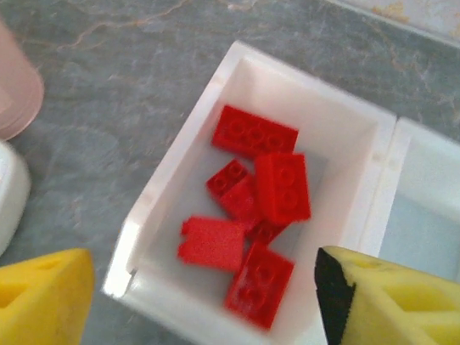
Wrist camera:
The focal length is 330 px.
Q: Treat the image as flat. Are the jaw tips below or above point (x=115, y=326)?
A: Above
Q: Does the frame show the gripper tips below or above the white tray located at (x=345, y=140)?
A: Below
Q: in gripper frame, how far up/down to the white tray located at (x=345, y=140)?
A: Down: 3.6 centimeters
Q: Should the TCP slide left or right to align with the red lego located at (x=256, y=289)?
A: Right
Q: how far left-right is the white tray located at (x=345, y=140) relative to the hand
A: Right: 10.9 centimeters
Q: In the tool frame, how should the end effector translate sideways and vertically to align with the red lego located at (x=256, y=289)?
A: Right: 3.9 centimeters, then down: 11.4 centimeters
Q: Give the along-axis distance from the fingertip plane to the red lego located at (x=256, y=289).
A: Approximately 8.9 centimeters
